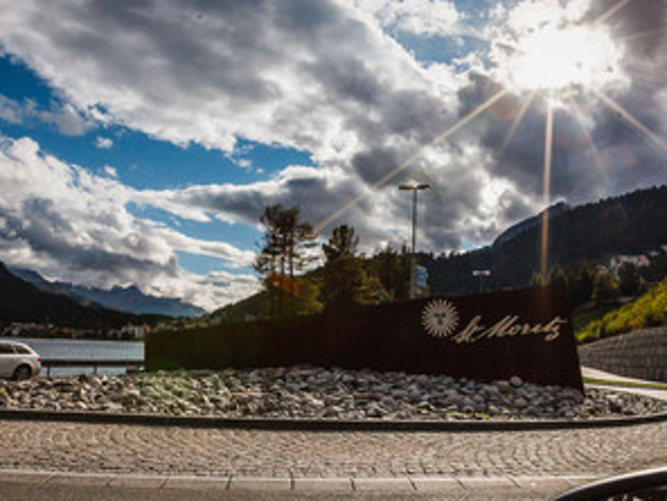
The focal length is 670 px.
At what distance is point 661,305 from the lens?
32.9m

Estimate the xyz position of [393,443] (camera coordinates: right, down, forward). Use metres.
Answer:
(0.87, 2.78, 9.72)

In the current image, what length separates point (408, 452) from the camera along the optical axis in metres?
9.02

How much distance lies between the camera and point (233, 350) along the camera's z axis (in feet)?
71.0

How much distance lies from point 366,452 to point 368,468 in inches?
41.4

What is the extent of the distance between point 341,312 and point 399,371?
242 cm

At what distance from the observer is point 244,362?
21012 millimetres

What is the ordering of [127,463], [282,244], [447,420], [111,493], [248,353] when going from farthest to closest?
[282,244] > [248,353] > [447,420] > [127,463] > [111,493]

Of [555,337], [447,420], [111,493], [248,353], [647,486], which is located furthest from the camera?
[248,353]

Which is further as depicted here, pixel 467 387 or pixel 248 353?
pixel 248 353

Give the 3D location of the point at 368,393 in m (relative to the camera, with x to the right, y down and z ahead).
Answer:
(0.78, 3.11, 14.65)

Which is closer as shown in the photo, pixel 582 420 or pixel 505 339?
pixel 582 420

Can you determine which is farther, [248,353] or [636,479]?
[248,353]

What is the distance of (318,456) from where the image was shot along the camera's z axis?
858cm

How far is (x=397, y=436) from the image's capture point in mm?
10355

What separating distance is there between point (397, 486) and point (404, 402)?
6.68 m

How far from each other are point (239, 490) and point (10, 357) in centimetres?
1884

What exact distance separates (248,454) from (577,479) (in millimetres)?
4002

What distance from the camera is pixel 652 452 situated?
9119 millimetres

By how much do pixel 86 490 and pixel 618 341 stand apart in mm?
32940

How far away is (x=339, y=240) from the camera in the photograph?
2701 inches

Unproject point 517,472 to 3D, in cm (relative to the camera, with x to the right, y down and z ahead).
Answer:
(214, 258, 779)

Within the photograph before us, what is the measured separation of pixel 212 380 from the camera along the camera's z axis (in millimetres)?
17072
